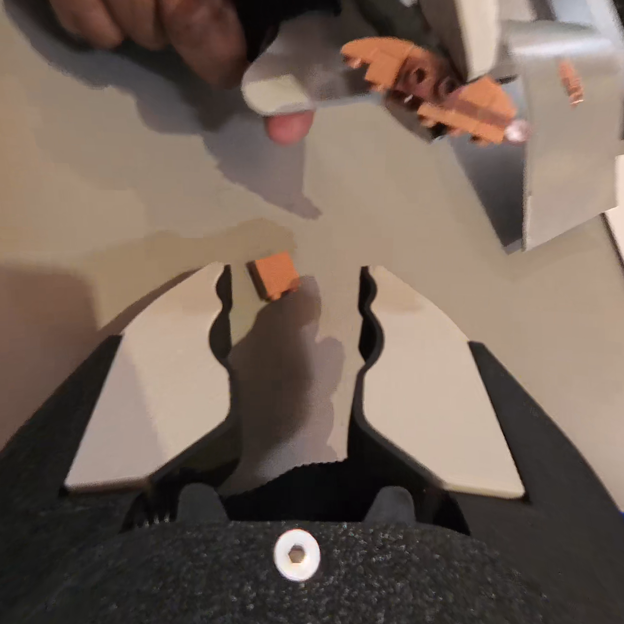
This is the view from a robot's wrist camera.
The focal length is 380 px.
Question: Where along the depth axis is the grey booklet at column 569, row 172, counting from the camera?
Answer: 24.9 centimeters.

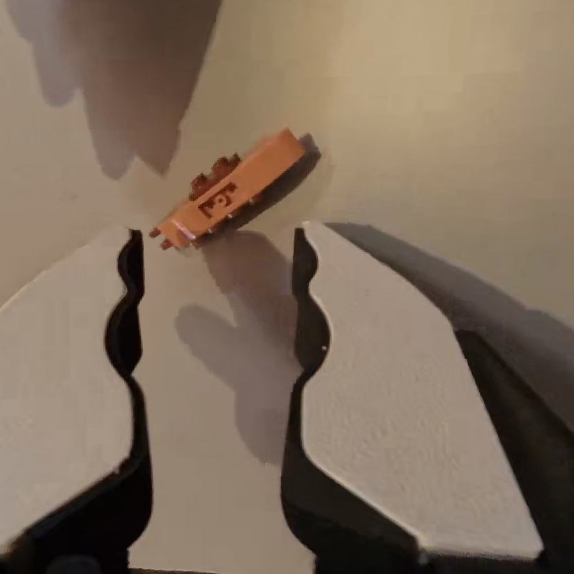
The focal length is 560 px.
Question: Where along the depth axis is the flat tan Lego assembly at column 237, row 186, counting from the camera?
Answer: 14.2 centimeters.

